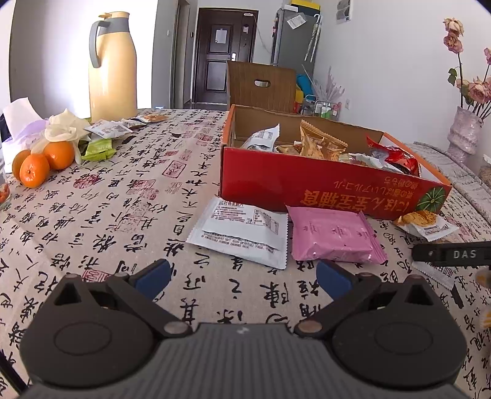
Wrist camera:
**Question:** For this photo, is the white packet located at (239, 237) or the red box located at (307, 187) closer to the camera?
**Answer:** The white packet

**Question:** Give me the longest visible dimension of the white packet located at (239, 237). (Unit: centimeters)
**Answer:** 8.2 cm

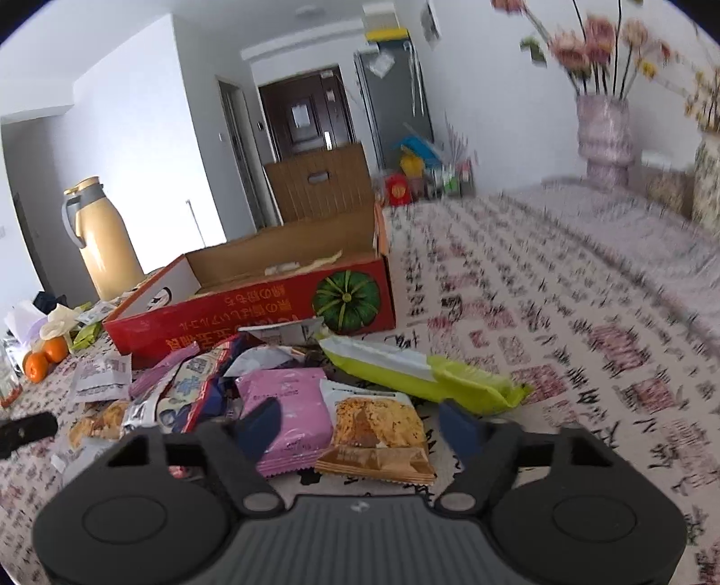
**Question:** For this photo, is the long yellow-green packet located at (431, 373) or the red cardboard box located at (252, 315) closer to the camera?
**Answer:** The long yellow-green packet

